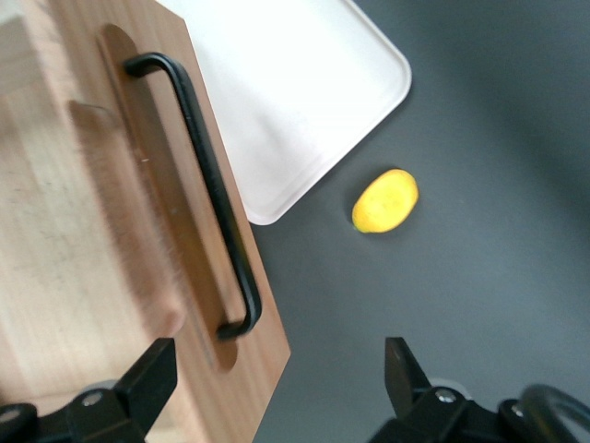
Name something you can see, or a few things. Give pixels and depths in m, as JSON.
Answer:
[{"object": "handle", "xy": [206, 184], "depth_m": 0.192}]

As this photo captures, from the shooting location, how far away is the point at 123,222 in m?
0.17

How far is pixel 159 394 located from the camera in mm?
124

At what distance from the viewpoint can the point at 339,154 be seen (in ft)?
1.41

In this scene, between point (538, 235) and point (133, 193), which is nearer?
point (133, 193)

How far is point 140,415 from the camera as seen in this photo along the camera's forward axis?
110 millimetres

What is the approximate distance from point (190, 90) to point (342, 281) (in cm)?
33.8

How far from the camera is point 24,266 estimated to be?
27.3 cm

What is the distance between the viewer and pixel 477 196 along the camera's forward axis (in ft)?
1.33

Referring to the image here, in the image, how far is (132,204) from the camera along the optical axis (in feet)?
0.56

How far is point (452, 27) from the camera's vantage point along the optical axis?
376mm

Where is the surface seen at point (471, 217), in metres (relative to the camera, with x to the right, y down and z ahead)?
(0.200, -0.005, 0.411)

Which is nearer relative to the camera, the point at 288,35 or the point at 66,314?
the point at 66,314

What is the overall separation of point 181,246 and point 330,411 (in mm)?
429

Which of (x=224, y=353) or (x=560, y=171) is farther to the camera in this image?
(x=560, y=171)

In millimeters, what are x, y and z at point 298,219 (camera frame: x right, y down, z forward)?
(-2, -3, 463)

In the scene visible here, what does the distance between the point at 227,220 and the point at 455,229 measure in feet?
1.03
